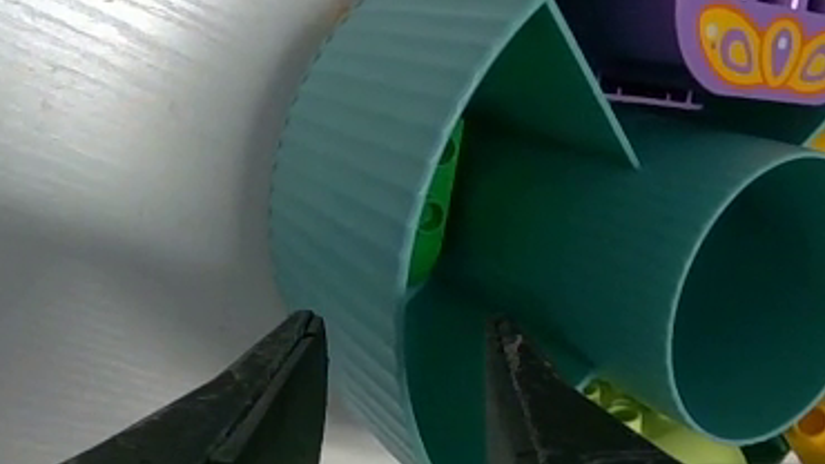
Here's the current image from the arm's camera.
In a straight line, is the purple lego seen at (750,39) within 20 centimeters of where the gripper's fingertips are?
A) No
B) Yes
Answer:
B)
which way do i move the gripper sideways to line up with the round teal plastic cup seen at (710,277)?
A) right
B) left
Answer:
A)
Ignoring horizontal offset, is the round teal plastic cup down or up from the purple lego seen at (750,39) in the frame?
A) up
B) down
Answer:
B)
